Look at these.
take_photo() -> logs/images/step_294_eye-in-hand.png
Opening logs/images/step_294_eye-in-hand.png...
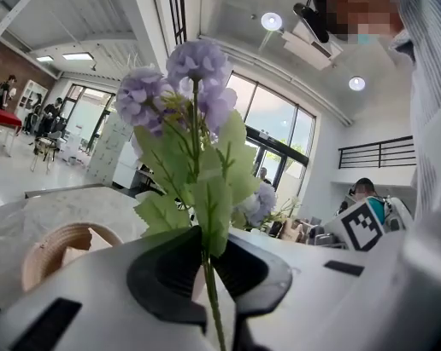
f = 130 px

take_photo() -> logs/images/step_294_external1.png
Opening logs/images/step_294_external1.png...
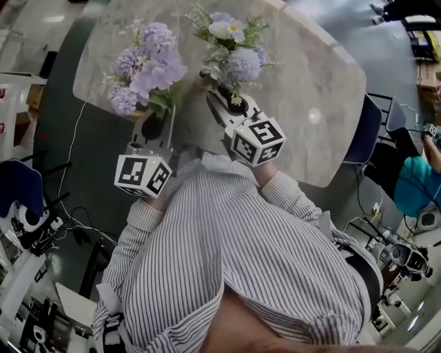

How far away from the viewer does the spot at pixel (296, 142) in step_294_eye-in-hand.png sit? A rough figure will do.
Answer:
4.1 metres.
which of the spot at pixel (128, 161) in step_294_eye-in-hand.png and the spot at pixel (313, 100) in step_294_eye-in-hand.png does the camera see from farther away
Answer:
The spot at pixel (313, 100) in step_294_eye-in-hand.png.
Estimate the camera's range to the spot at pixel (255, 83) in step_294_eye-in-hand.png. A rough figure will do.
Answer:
3.8 metres.
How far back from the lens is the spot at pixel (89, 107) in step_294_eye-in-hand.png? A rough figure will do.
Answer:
2.7 metres.
